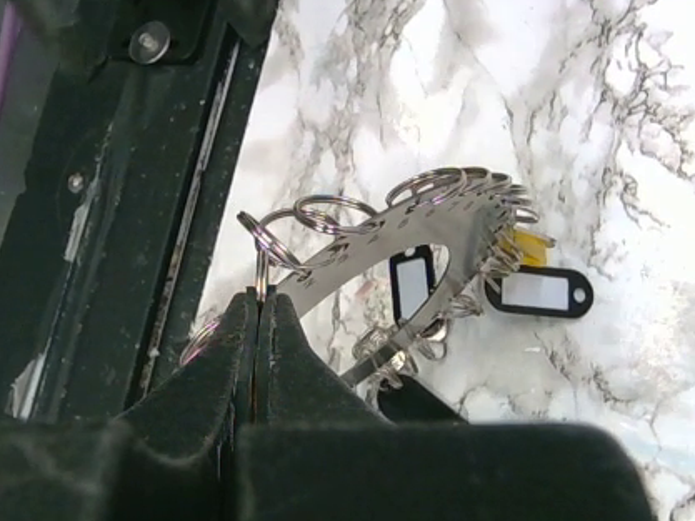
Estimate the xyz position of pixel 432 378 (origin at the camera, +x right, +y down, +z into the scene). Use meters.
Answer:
(0.039, 0.054, 0.312)

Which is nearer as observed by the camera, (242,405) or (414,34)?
(242,405)

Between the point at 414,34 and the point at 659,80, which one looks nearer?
the point at 659,80

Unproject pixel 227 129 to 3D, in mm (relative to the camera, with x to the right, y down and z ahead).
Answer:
(-71, -78, 379)

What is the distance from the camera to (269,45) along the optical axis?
0.381 metres

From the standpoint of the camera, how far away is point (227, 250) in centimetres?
35.8

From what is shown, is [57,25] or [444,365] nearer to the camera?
[57,25]

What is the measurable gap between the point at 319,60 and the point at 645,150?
0.175 metres

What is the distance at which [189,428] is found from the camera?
7.8 centimetres

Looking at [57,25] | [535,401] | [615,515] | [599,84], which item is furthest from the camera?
[599,84]

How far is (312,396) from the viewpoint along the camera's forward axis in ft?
0.294

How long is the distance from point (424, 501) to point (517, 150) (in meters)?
0.307

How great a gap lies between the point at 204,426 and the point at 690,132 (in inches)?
11.43

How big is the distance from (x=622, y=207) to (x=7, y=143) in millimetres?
380

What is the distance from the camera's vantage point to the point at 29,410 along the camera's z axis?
1.222 feet

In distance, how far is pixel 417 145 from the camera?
33.9 cm

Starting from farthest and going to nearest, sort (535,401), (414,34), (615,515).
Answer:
(414,34) > (535,401) > (615,515)

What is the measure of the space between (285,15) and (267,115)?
6.5 centimetres

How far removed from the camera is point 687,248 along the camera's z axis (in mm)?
291

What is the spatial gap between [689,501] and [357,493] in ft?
0.939

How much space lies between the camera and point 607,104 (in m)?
0.314

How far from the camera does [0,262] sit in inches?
15.90

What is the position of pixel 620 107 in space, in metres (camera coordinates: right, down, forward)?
(0.127, -0.072, 0.312)
